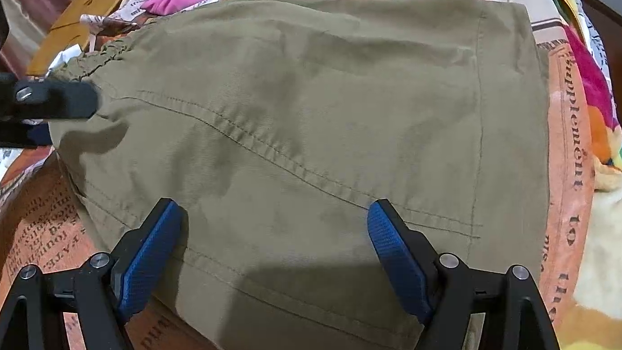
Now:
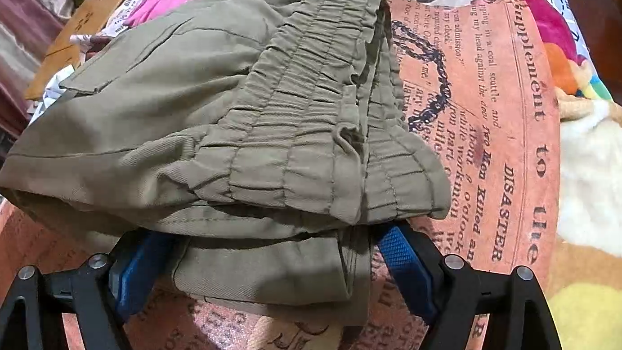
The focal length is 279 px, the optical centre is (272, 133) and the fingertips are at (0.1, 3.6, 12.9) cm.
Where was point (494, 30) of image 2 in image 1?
[545, 85]
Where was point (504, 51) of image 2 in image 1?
[553, 110]
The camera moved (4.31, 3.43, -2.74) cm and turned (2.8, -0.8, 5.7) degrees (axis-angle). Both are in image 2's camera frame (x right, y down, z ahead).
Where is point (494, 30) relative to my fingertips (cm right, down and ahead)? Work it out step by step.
Match in image 1: (545, 85)
Lens distortion: too large to triangulate
Depth ~ 19.0 cm
Right of the camera ~ 21.3 cm
Down from the camera ~ -9.9 cm
From the fingertips = (right, down, depth) - fingertips = (21.3, -9.9, 19.0) - (0.1, 3.6, 12.9) = (21.2, -13.5, 6.1) cm
Between the fingers? no
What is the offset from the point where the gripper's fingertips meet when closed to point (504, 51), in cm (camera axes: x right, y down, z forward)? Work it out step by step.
Match in image 1: (553, 110)
Lens distortion: too large to triangulate
Depth ~ 17.5 cm
Right of the camera ~ 20.7 cm
Down from the camera ~ -7.4 cm
From the fingertips = (right, down, depth) - fingertips = (20.7, -7.4, 17.5) - (0.1, 3.6, 12.9) = (20.6, -11.0, 4.6) cm
Between the fingers? no
